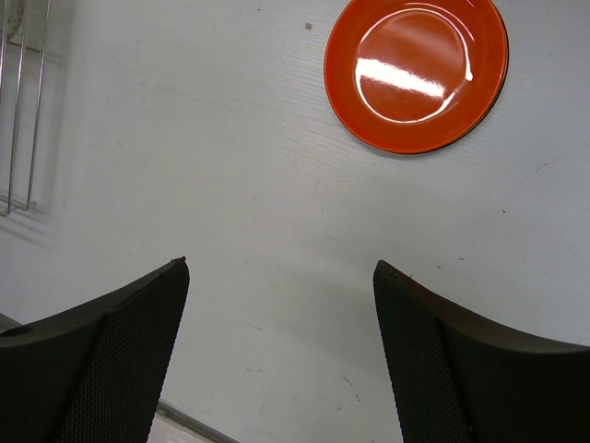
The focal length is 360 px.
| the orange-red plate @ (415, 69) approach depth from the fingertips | 23.3 cm |
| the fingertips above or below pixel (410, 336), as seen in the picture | above |
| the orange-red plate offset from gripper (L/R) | 11.3 cm to the right |
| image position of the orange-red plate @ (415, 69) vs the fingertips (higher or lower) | higher |
